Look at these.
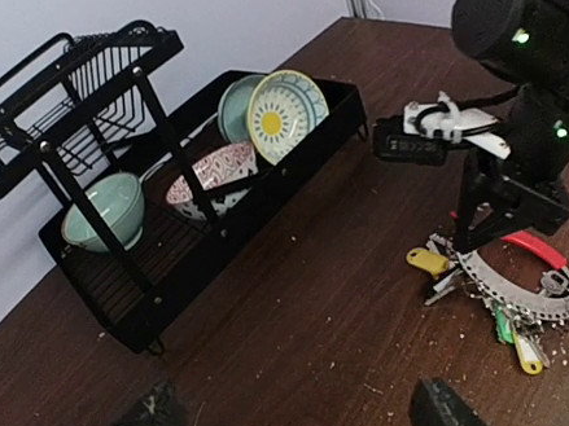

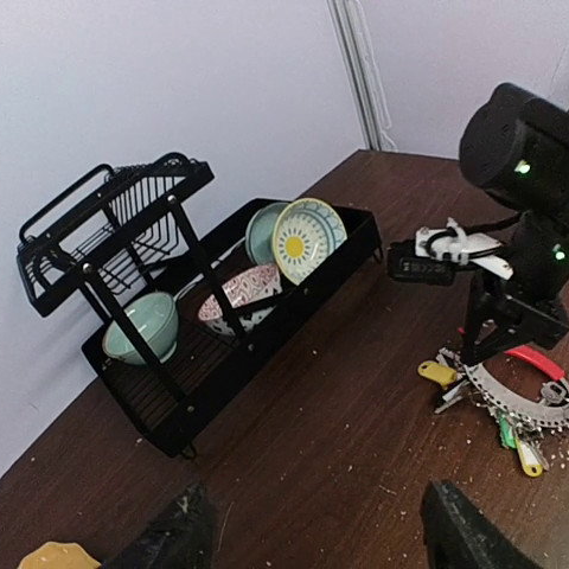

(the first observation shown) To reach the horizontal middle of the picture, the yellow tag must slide left.
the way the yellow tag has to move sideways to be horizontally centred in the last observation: left.
